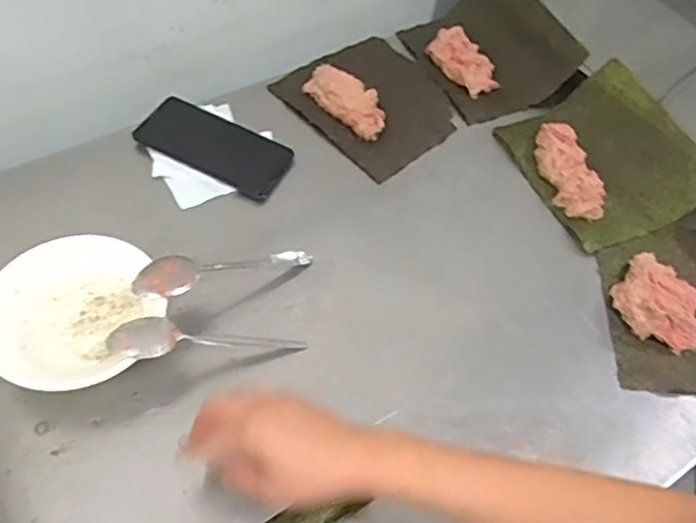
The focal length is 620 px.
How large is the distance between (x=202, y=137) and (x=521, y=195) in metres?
0.364

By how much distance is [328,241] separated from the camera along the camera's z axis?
63.6 cm

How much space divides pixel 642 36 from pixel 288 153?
0.822 m

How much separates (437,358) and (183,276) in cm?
24.3

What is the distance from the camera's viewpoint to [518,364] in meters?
0.583

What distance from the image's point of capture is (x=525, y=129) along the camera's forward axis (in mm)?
737

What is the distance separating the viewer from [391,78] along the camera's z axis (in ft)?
2.548

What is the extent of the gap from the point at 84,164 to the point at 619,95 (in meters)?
0.610

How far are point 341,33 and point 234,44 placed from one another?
0.146 meters

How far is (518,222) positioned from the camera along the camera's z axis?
2.228 feet

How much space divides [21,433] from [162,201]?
0.259 m

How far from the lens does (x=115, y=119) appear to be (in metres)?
0.736

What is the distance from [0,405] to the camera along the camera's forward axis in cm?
51.3

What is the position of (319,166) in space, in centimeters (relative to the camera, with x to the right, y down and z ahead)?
(-3.2, -10.6, 69.1)

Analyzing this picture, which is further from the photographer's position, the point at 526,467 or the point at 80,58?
the point at 80,58

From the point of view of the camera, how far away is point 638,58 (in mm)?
1209

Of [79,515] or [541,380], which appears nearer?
[79,515]

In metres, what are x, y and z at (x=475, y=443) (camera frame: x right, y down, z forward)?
(0.110, 0.157, 0.538)

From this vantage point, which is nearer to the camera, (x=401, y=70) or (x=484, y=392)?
(x=484, y=392)

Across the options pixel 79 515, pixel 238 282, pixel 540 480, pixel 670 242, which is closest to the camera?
pixel 540 480

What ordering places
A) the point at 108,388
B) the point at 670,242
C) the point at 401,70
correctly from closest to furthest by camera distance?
the point at 108,388 → the point at 670,242 → the point at 401,70

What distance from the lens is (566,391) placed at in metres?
0.570

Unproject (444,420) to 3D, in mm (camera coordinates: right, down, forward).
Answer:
(86, 141, 552)
